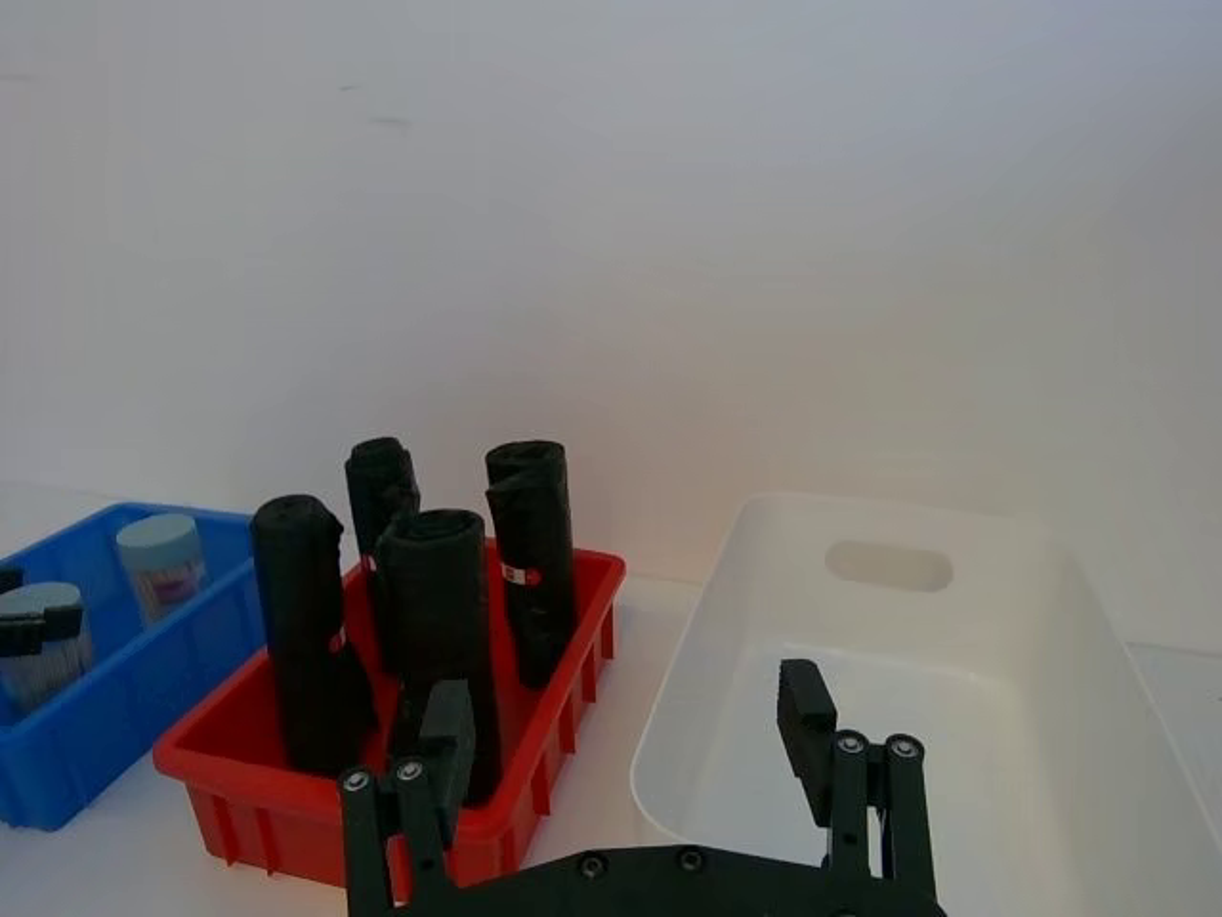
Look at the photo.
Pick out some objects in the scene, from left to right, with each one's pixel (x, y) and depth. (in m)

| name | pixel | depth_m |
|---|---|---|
| clear plastic container | [29, 681] | 0.447 |
| blue plastic basket | [56, 759] | 0.384 |
| clear plastic container | [163, 556] | 0.513 |
| red plastic basket | [249, 805] | 0.336 |
| black plastic bag roll | [325, 705] | 0.396 |
| black plastic bag roll | [380, 480] | 0.447 |
| black plastic bag roll | [432, 564] | 0.346 |
| black plastic bag roll | [527, 499] | 0.429 |
| white plastic bin | [1056, 788] | 0.382 |

